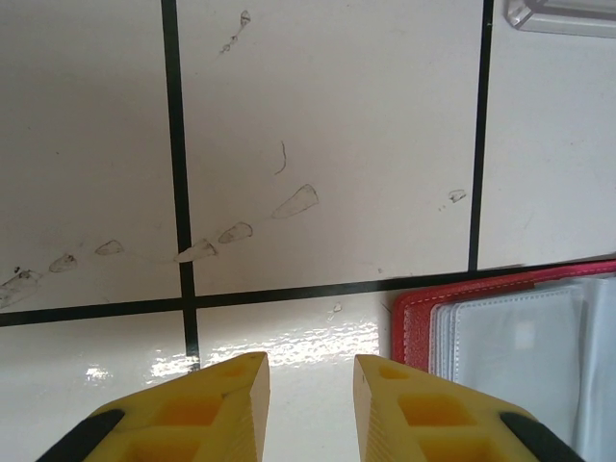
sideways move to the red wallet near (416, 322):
3.6 centimetres to the right
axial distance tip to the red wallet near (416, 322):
3.4 centimetres
